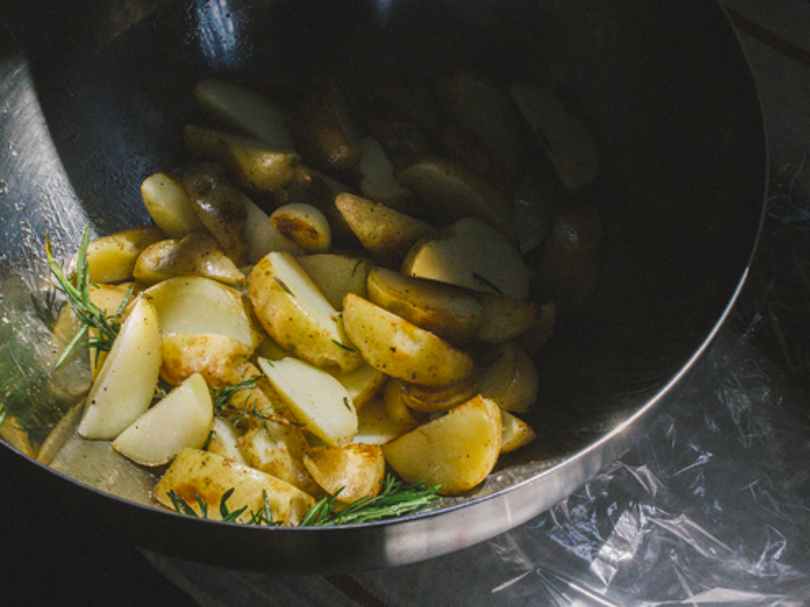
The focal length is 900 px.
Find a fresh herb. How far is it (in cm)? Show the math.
Pixel: (86, 305)
Edge pixels: (46, 237), (100, 353)
Apparent span = sqrt((100 - 46)**2 + (353 - 237)**2) = 128 px
Real span ~ 5.4 cm
Distance from the camera = focal length * real span / apparent span = 900 * 5.4 / 128 = 38.0 cm
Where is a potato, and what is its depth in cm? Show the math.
Pixel: (225, 479)
Edge pixels: (163, 474), (312, 504)
Apparent span = sqrt((312 - 163)**2 + (504 - 474)**2) = 152 px
Real span ~ 5.6 cm
Distance from the camera = focal length * real span / apparent span = 900 * 5.6 / 152 = 33.2 cm
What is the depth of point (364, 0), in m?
0.46
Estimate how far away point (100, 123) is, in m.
0.44
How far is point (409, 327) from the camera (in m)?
0.35
